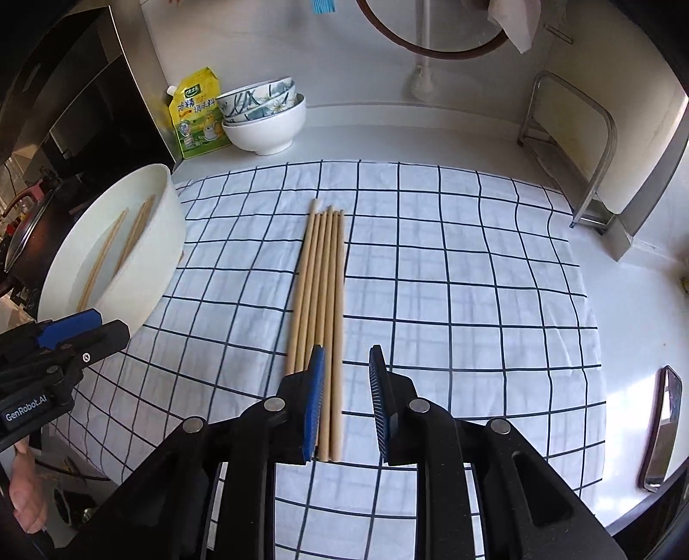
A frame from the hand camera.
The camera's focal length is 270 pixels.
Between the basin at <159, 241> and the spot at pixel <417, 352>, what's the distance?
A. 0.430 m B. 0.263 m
B
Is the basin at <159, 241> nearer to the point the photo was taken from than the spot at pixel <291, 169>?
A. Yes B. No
A
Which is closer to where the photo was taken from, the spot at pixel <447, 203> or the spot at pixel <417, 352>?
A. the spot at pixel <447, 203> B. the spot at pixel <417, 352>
B
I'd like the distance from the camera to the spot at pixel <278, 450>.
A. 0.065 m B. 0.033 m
A
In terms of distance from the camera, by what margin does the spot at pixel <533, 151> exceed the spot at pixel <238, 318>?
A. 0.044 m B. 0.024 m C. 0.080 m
C
